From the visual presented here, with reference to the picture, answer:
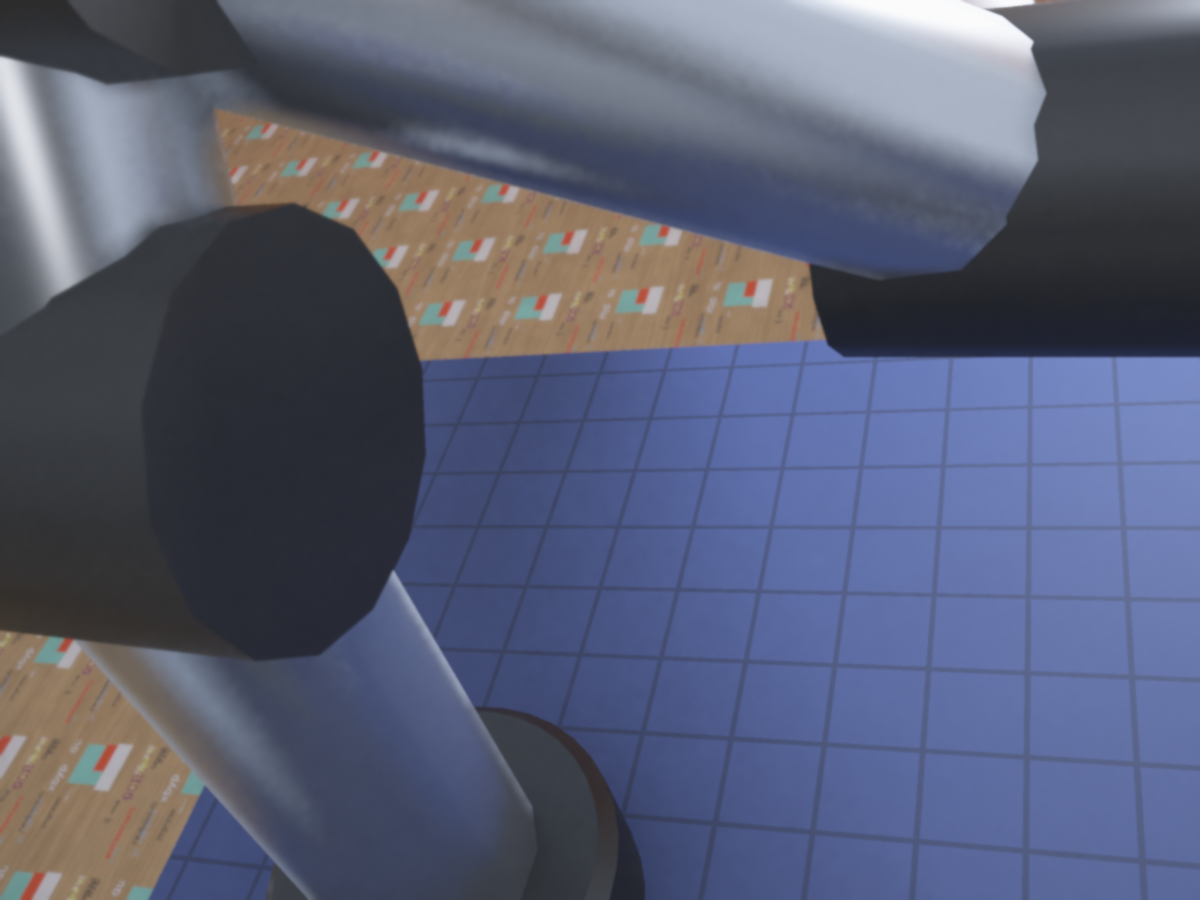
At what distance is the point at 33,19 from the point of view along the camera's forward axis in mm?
154

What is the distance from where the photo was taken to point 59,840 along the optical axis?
1.482 m

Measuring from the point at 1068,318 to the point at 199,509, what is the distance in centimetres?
16.0

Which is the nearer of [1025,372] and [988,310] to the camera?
[988,310]

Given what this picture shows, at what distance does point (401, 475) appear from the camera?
0.220 m

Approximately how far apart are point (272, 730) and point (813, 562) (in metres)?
0.205

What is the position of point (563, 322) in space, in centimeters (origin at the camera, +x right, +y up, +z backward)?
(-5.7, 19.8, -194.7)

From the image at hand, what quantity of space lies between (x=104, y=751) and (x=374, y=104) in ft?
5.100

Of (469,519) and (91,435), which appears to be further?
(469,519)

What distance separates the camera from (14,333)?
0.176 meters

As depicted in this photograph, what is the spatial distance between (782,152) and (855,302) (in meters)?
0.048

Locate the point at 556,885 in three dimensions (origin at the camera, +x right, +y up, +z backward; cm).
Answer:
(-1.0, -10.2, -29.4)

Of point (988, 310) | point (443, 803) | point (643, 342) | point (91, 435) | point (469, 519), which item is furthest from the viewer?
point (643, 342)

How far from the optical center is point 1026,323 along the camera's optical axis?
24.0cm

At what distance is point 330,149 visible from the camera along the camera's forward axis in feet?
8.514

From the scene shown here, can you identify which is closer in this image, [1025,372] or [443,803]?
[443,803]

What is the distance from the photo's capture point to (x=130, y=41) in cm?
15.9

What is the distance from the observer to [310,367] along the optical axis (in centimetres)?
19.5

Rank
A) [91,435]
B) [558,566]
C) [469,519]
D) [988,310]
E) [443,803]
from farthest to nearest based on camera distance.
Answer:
[469,519] > [558,566] > [443,803] > [988,310] > [91,435]

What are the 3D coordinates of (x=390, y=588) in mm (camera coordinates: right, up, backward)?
(-41, -27, -244)

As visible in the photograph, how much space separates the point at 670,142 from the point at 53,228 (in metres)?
0.094

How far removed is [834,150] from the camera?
210 millimetres
